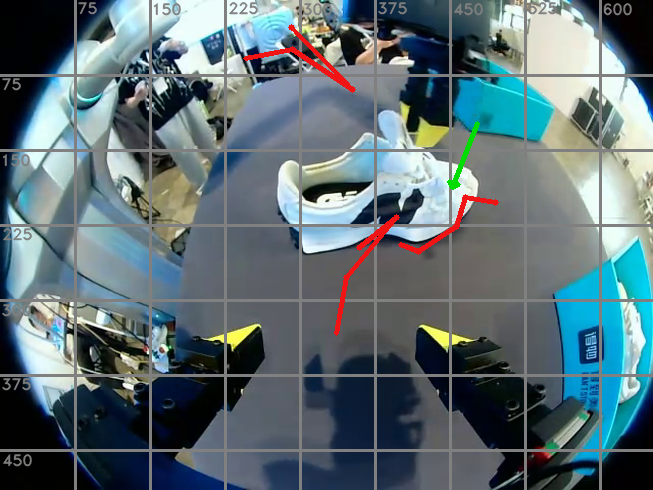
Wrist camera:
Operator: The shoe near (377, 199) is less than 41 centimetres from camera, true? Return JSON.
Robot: {"answer": true}
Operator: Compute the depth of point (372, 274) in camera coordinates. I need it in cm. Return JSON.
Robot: {"answer_cm": 28.0}
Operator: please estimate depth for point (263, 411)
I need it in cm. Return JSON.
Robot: {"answer_cm": 21.3}
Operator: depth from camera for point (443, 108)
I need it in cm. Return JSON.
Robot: {"answer_cm": 14.2}
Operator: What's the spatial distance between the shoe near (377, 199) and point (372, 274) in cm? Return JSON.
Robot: {"answer_cm": 10.0}
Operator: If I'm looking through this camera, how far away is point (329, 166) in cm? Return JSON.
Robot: {"answer_cm": 25.5}
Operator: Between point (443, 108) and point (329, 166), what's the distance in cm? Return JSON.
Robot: {"answer_cm": 15.4}
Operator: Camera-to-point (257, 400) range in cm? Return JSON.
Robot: {"answer_cm": 22.0}
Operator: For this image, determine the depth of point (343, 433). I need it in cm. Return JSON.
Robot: {"answer_cm": 19.4}
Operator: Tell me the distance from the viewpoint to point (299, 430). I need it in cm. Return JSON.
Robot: {"answer_cm": 19.9}
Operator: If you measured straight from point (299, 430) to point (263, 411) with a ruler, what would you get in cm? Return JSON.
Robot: {"answer_cm": 5.4}
